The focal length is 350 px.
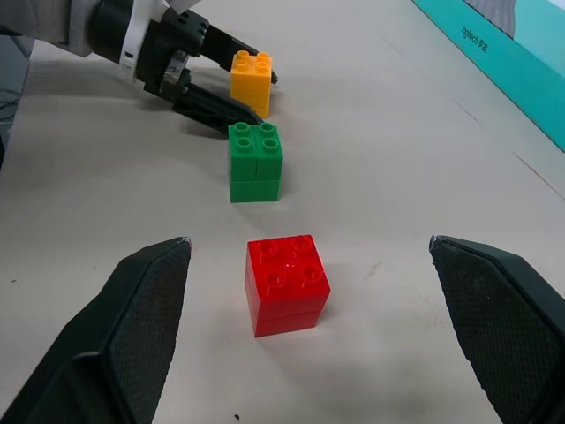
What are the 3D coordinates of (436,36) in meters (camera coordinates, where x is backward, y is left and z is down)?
(-0.441, -0.203, -0.224)

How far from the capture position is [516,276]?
7.1 cm

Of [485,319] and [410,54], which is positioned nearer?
[485,319]

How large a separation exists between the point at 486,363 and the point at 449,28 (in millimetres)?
461

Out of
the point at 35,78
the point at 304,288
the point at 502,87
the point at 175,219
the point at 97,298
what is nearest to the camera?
the point at 97,298

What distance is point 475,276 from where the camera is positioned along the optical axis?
81 mm

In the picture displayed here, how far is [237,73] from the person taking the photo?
25.5 cm

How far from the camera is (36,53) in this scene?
11.85 inches

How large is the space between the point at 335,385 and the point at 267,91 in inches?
8.06

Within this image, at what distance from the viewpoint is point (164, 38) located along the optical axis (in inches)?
8.81

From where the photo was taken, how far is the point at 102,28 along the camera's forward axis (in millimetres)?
220

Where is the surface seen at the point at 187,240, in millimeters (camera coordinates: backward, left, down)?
(-98, 25, 8)

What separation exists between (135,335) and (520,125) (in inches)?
14.91

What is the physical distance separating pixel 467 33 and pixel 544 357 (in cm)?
44.2

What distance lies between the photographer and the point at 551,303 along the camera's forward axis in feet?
0.209

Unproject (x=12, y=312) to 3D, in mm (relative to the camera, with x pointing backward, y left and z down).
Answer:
(-161, 124, 47)

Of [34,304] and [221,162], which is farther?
[221,162]

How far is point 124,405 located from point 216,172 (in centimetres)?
18.3

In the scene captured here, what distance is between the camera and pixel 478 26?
0.380 meters

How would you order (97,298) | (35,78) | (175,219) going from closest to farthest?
(97,298) → (175,219) → (35,78)

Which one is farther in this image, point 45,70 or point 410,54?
point 410,54

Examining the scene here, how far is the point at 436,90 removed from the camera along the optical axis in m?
0.350
